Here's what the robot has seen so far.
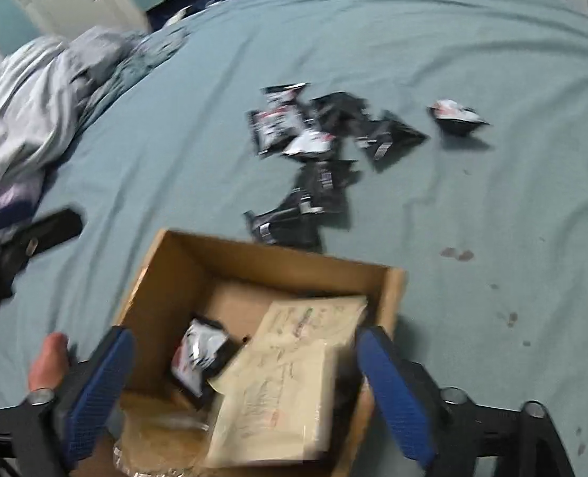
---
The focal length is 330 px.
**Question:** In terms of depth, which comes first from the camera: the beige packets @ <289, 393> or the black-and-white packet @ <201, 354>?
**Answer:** The beige packets is the nearer one.

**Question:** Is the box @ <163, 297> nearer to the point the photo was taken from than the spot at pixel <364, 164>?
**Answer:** yes

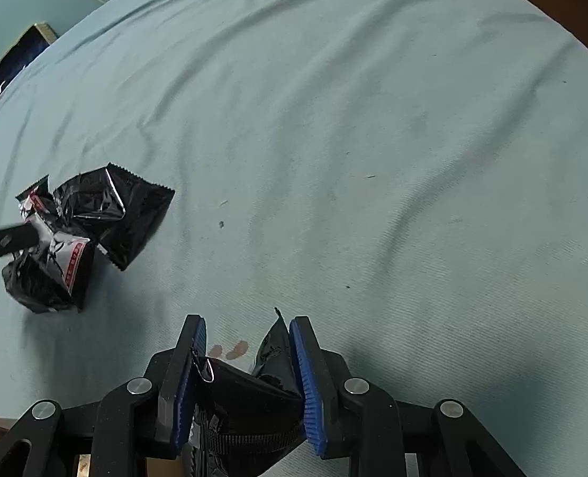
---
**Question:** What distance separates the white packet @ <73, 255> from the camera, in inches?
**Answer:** 8.3 inches.

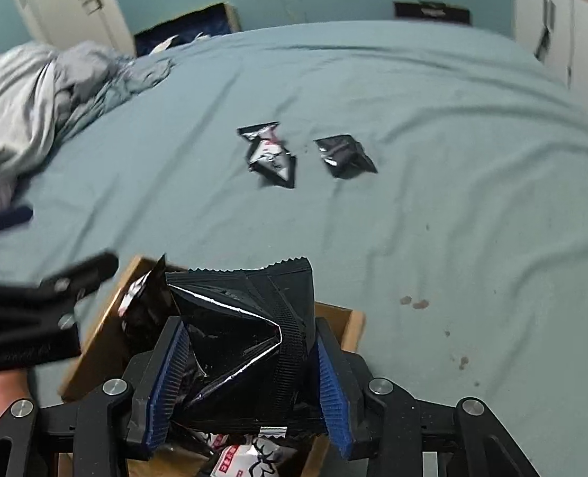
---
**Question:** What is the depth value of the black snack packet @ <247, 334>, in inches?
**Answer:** 4.1 inches or so.

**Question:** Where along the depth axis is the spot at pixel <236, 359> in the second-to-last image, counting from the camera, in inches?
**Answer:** Looks like 7.2 inches.

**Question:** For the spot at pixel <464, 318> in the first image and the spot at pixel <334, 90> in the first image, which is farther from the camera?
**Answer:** The more distant is the spot at pixel <334, 90> in the first image.

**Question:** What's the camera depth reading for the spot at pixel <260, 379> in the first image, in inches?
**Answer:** The depth is 6.6 inches.

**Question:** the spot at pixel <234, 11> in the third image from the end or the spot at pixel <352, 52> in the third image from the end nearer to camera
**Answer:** The spot at pixel <352, 52> in the third image from the end is nearer.

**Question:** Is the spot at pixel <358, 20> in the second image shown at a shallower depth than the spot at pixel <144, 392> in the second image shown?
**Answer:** no

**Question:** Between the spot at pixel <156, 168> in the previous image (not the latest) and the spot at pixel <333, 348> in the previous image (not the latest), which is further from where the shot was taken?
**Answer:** The spot at pixel <156, 168> in the previous image (not the latest) is further.

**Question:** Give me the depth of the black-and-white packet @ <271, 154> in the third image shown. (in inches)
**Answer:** The camera is 14.7 inches from the black-and-white packet @ <271, 154> in the third image shown.

